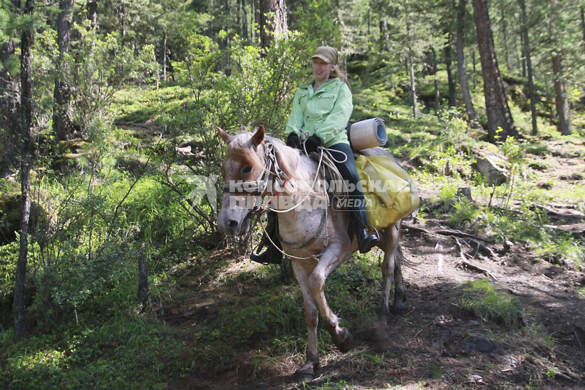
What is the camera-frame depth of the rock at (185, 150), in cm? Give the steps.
Opposite edges: (175, 150), (191, 148)
Real size parallel to the image plane ≈ 32.2 cm
Apparent size = √((191 - 175)² + (150 - 148)²) = 16 px
Focal length ≈ 380 px
Depth = focal length · real size / apparent size = 380 · 32.2 / 16 = 764.8 cm
